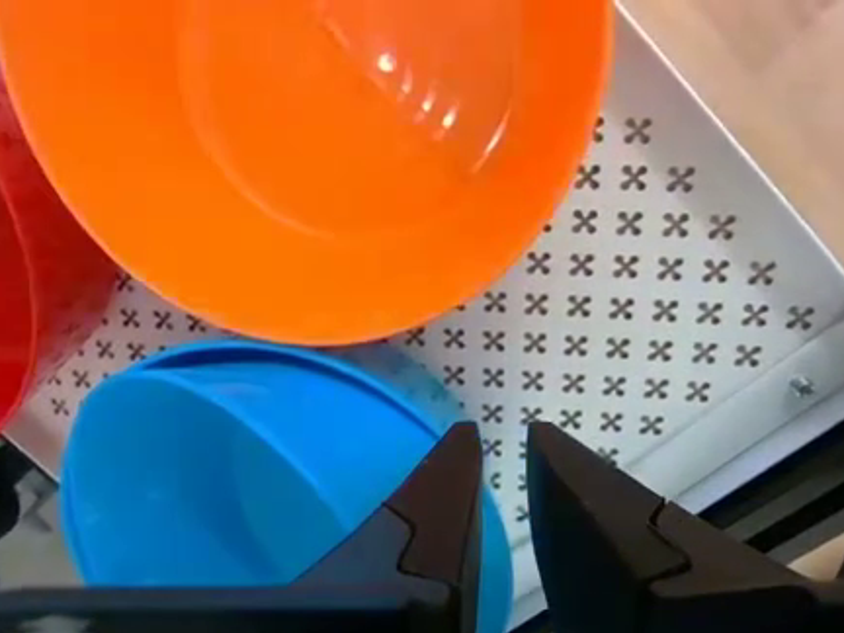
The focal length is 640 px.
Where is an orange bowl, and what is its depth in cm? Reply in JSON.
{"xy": [309, 153], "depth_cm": 16.6}
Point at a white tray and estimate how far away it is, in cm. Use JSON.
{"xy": [669, 301], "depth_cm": 16.8}
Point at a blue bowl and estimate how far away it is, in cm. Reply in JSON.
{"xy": [170, 465], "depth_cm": 17.7}
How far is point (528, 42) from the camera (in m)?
0.146
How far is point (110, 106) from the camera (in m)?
0.145
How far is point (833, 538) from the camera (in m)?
0.167
